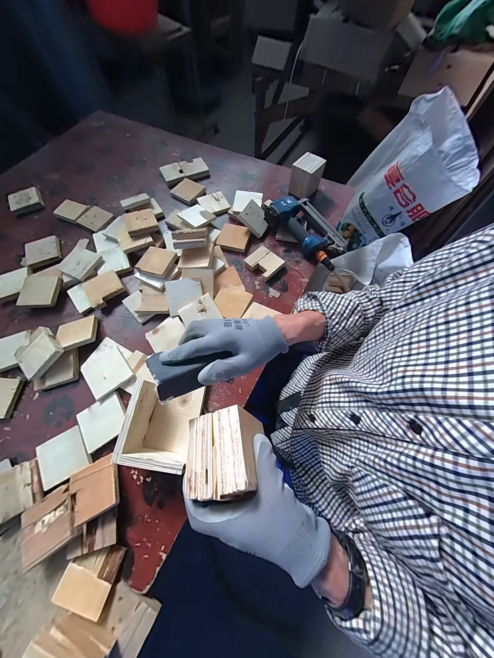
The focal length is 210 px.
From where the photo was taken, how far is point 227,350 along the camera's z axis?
0.29 m

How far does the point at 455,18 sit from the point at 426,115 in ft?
1.68

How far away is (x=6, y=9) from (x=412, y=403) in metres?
2.00

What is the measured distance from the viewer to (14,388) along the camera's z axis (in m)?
0.49

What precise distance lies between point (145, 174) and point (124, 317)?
0.57 metres

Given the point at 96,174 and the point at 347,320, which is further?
the point at 96,174

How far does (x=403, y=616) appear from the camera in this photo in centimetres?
19.8

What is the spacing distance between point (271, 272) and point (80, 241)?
0.61m

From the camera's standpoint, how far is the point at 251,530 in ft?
0.71

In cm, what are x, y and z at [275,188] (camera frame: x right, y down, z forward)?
(10.3, -51.2, 76.4)

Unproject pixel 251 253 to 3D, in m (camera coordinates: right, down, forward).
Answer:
(0.012, -0.230, 0.641)

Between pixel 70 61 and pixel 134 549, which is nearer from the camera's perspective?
pixel 134 549

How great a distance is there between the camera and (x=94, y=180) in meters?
0.76

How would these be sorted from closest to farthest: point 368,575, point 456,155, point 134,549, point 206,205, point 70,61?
point 368,575 < point 134,549 < point 206,205 < point 456,155 < point 70,61

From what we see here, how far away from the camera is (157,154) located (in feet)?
2.65

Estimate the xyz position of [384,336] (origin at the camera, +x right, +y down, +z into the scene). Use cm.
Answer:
(18.2, 1.0, 27.7)

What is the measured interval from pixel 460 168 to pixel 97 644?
163.6cm

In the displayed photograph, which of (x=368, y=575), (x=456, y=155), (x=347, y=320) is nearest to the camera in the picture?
(x=368, y=575)

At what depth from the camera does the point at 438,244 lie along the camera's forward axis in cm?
131.4

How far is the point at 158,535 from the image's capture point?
39.2 cm

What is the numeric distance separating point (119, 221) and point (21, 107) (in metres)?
1.36

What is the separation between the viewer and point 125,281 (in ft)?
2.00

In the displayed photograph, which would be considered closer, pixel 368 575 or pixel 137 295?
pixel 368 575
